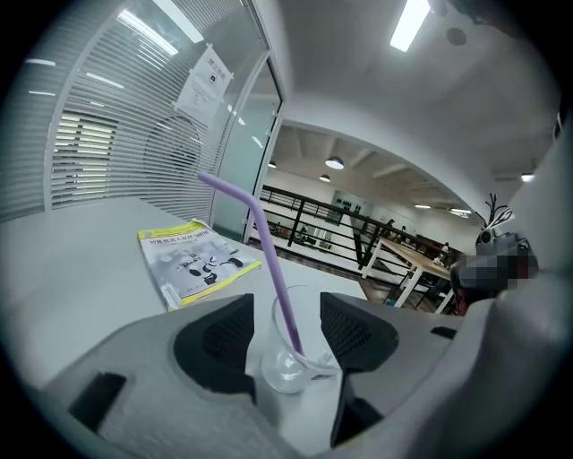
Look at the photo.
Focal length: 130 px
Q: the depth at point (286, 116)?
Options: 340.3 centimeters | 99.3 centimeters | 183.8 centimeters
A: 183.8 centimeters
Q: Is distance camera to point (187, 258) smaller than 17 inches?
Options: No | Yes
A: Yes
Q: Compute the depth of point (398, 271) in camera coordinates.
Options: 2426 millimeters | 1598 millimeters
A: 2426 millimeters
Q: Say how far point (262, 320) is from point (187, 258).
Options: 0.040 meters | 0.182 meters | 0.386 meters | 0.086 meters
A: 0.182 meters
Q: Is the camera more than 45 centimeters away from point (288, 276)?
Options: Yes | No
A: No
